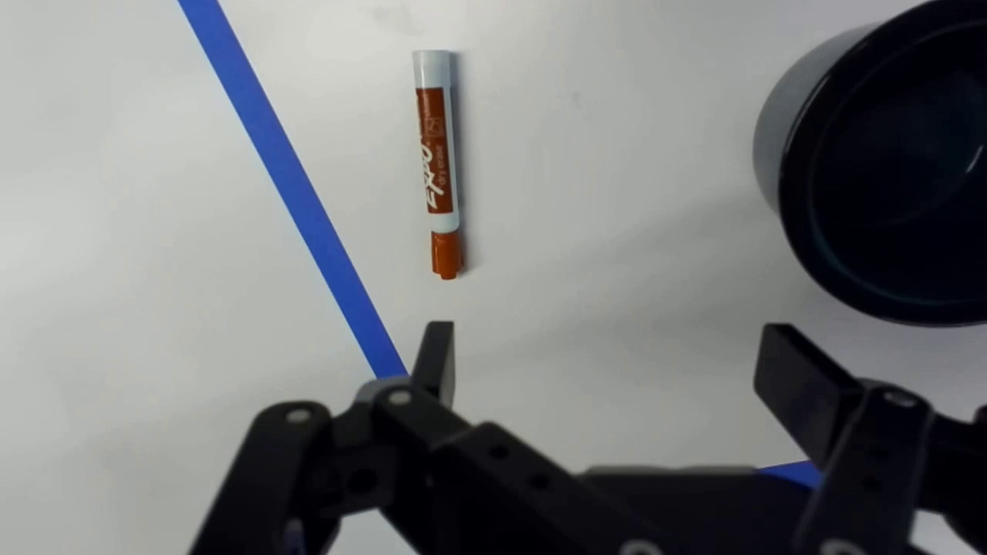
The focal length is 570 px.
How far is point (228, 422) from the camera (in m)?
0.423
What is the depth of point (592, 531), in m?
0.072
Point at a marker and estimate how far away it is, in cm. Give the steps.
Pixel: (433, 60)
Opposite edges: (431, 50), (444, 279)
Size in pixels = √((444 − 431)² + (279 − 50)²) = 229 px
Real size ≈ 12.0 cm
Depth = focal length × real size ÷ size in pixels = 570 × 12.0 ÷ 229 = 29.9 cm
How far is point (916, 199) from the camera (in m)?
0.248
